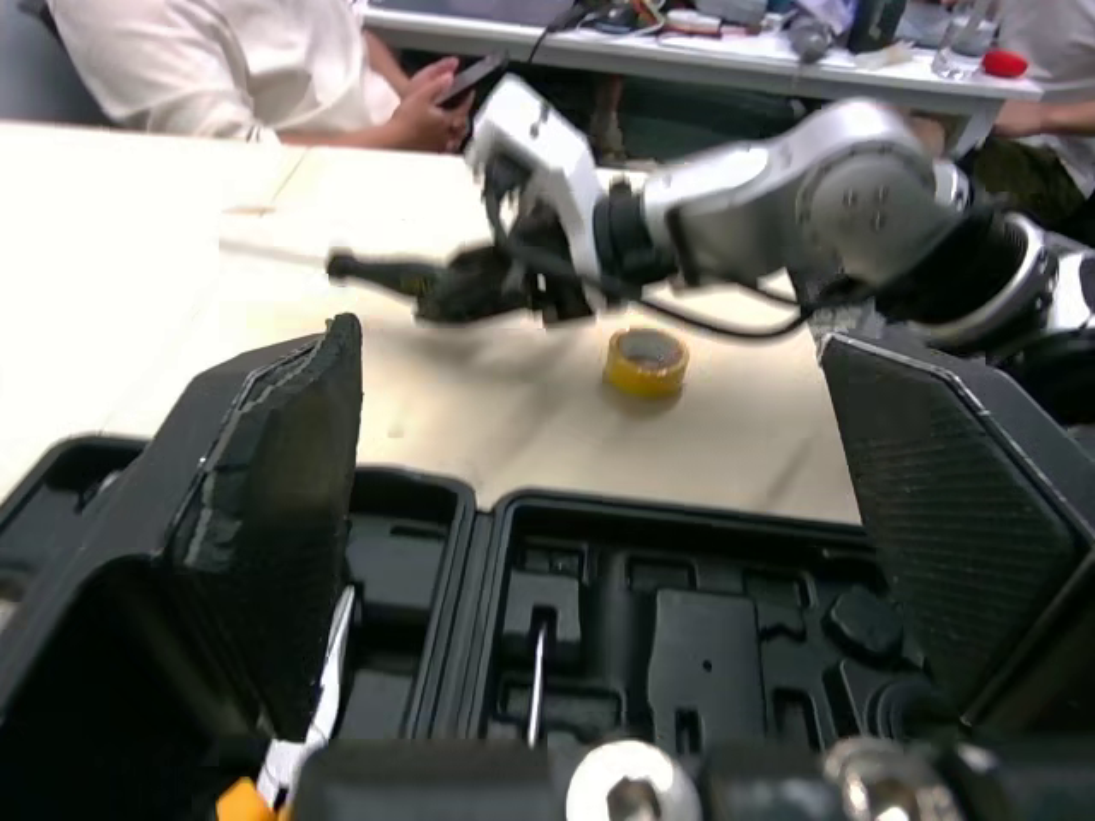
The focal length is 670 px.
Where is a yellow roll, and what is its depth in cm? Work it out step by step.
Position in the image: (649, 361)
Edge pixels: (606, 355), (684, 371)
Apparent span = sqrt((684 - 606)^2 + (371 - 355)^2) = 80 px
True span ≈ 4.7 cm
Distance = focal length * true span / apparent span = 670 * 4.7 / 80 = 39.4 cm
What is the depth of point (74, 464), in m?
0.301
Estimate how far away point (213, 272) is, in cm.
49.0
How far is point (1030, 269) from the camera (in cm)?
29.5
